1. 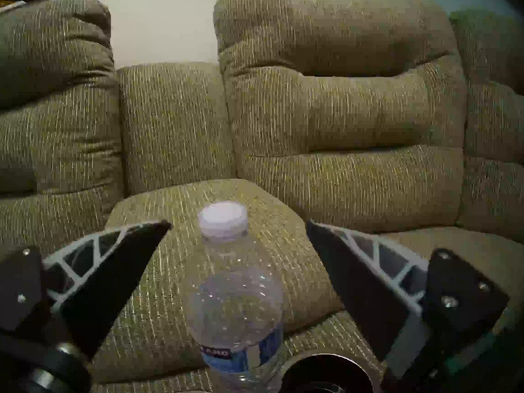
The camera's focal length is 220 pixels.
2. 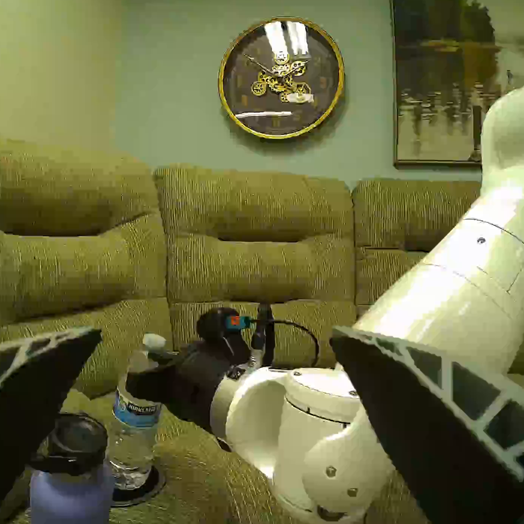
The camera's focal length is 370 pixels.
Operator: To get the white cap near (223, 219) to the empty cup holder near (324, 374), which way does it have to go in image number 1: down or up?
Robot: down
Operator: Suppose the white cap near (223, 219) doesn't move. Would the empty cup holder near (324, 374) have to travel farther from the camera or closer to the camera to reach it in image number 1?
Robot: closer
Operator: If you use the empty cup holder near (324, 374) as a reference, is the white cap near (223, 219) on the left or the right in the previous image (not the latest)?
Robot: left
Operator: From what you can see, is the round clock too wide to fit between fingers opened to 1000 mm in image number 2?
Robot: no
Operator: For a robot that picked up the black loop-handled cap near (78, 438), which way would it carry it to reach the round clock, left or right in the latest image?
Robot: right
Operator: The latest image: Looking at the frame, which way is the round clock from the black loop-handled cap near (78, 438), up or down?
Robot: up
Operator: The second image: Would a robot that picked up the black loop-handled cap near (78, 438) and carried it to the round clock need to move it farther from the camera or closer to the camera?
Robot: farther
